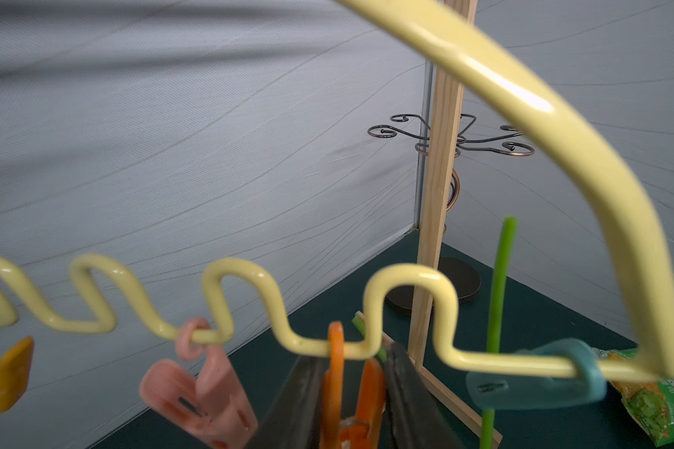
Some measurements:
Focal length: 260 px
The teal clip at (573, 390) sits 0.07 m from the gripper's fingertips.
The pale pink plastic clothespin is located 0.06 m from the end effector's fingertips.
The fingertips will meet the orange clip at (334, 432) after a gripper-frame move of 0.01 m to the left, 0.00 m down and 0.02 m back.
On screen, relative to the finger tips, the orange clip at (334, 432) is lower.
